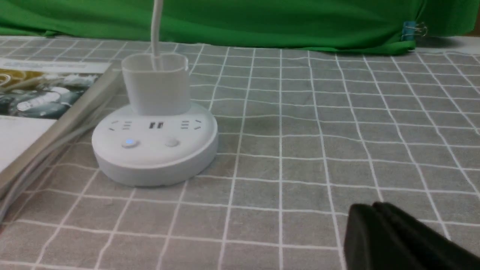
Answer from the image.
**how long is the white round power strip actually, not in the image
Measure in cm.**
Roughly 12.7 centimetres.

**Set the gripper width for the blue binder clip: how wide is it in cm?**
Roughly 3.2 centimetres.

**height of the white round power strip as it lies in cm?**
Roughly 3.2 centimetres.

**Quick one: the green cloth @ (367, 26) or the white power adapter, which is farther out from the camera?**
The green cloth.

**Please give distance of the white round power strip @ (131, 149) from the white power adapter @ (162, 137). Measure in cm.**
Roughly 3.4 centimetres.

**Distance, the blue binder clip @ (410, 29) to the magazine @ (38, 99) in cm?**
Roughly 59.7 centimetres.

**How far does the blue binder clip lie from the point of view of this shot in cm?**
Roughly 61.3 centimetres.

